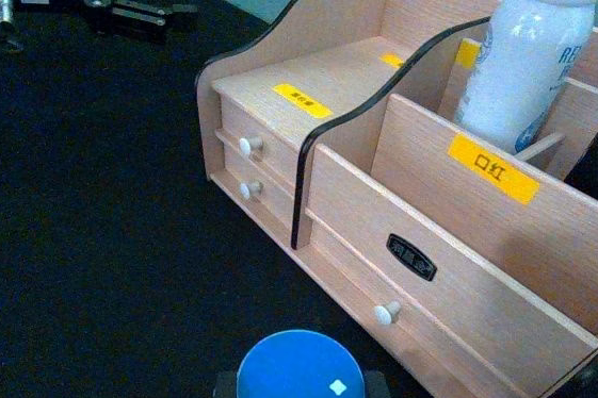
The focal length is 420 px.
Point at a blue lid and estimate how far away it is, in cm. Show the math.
Location: (299, 382)
Opposite edges: (237, 390), (364, 390)
Apparent size = 364 - 237 = 127 px
Actual size ≈ 4.6 cm
Depth = focal length * actual size / apparent size = 420 * 4.6 / 127 = 15.2 cm
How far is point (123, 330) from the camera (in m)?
0.251
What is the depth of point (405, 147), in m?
0.253
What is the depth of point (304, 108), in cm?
27.4
